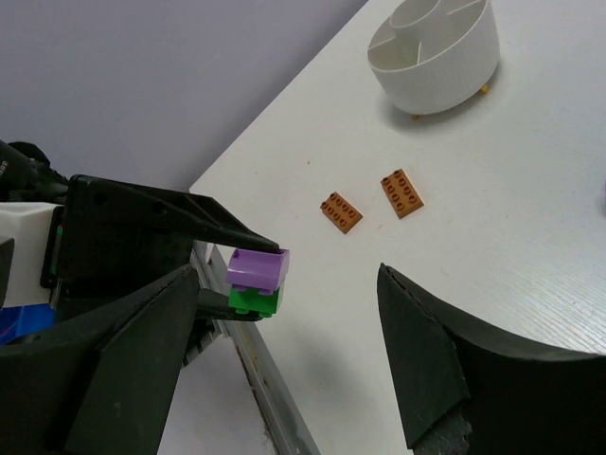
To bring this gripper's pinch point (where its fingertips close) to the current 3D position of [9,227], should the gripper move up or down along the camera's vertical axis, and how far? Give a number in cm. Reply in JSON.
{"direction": "up", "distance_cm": 1.9}

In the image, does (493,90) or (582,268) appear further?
(493,90)

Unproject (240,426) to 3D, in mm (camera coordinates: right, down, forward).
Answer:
(-72, 220, 420)

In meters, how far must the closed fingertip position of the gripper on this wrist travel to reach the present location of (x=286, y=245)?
0.386

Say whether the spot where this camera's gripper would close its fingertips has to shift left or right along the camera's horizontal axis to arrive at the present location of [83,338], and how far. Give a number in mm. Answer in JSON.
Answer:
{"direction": "left", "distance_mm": 39}

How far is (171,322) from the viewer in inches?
4.71

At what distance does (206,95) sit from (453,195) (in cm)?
55.8

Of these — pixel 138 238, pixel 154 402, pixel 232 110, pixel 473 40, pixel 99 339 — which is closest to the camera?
pixel 99 339

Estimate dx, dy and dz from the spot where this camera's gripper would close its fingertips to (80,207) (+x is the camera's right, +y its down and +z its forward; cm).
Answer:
(-11.8, -3.1, 5.6)

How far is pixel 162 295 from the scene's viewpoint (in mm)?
111

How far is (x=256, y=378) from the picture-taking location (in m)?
0.445

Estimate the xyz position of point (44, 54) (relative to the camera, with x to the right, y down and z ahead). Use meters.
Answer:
(-0.432, -0.297, 0.611)

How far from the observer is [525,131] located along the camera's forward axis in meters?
0.401

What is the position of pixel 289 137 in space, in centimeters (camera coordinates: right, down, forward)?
(-2.6, -17.2, 67.2)

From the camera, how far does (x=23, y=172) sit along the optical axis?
0.248m

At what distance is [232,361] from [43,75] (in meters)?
0.577

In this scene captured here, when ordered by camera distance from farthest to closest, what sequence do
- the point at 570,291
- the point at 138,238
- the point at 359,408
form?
the point at 359,408 > the point at 570,291 > the point at 138,238

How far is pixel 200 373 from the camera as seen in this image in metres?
0.499

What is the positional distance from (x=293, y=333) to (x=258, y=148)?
0.402 metres

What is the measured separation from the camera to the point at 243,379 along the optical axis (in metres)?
0.451

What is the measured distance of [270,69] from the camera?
0.790 meters

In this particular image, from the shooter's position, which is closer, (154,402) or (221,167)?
(154,402)

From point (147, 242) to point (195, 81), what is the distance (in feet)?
1.905

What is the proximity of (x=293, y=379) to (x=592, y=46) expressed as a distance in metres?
0.496

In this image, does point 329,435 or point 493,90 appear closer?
point 329,435

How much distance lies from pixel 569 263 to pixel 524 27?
342 millimetres

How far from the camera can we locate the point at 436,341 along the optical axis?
3.35 inches
